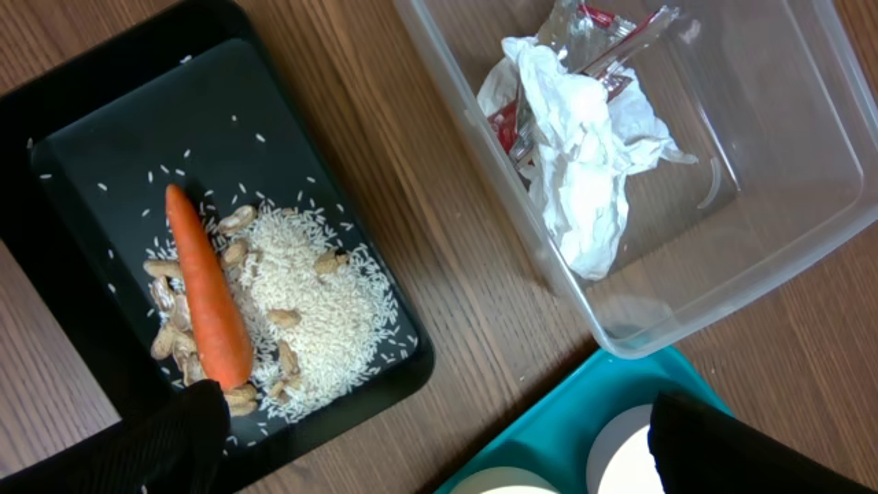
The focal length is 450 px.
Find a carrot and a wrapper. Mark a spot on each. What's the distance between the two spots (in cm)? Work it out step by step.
Carrot: pixel (206, 287), depth ~ 27.9 cm
Wrapper: pixel (602, 33), depth ~ 28.9 cm
Gap in the image plane ~ 30.3 cm
Depth gap = 28.9 - 27.9 = 1.0 cm
Distance = sqrt(gap in the image plane**2 + depth gap**2) = sqrt(30.3**2 + 1.0**2) = 30.3 cm
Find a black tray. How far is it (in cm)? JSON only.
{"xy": [82, 111], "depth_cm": 28.6}
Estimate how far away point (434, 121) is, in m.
0.307
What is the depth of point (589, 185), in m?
0.270
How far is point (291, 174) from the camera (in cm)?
30.0
